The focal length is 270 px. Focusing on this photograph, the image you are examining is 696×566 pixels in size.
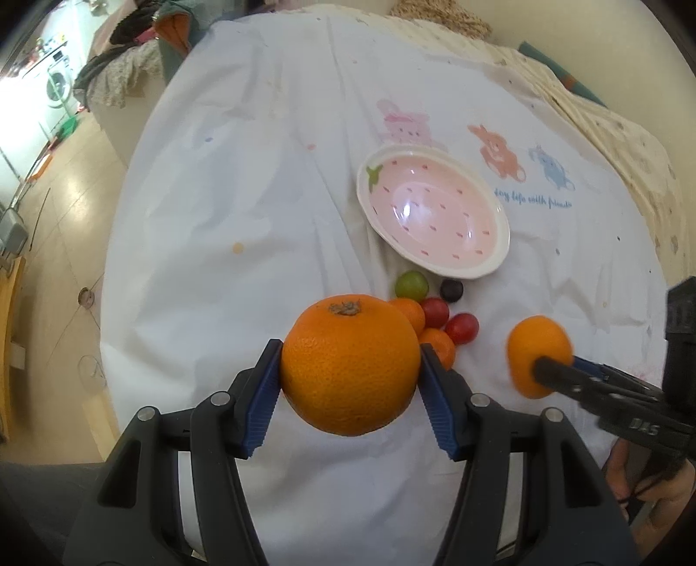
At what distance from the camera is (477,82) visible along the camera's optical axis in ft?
1.72

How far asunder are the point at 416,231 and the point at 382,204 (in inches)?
1.92

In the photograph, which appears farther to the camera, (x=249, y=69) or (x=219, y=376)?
(x=249, y=69)

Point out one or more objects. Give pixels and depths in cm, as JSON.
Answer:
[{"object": "white-clothed counter", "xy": [261, 196], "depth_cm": 24.3}, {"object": "empty pink strawberry-patterned ceramic bowl", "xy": [493, 263], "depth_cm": 26.5}]

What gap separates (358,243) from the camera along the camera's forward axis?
25.9 centimetres

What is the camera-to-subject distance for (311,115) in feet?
1.07

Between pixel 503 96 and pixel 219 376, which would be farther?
pixel 503 96

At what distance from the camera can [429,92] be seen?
0.43 m

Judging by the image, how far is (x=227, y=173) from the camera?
9.79 inches

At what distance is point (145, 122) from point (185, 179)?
22.43 inches

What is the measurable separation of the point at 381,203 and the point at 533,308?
0.22 m

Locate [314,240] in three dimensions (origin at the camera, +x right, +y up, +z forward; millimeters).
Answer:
(-32, 35, 243)

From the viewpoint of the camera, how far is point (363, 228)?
26.8cm

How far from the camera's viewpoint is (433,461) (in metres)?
0.17

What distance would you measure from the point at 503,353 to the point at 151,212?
39.0 cm

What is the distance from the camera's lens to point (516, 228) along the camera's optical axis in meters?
0.32

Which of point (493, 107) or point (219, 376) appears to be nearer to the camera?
point (219, 376)

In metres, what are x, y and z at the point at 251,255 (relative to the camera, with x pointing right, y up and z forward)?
(-0.083, 0.020, 0.214)
